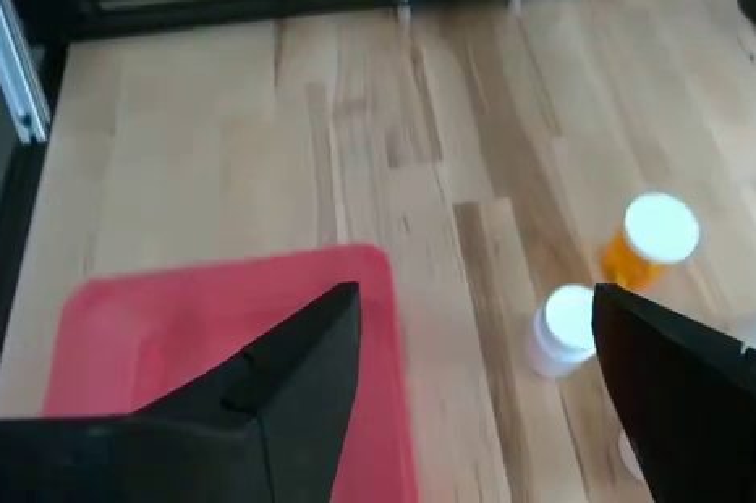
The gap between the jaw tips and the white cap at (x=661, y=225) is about 24.6 centimeters.
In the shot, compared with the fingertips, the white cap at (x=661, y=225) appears higher.
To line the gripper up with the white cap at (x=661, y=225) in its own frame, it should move 12.8 centimeters to the right and 6.4 centimeters down.
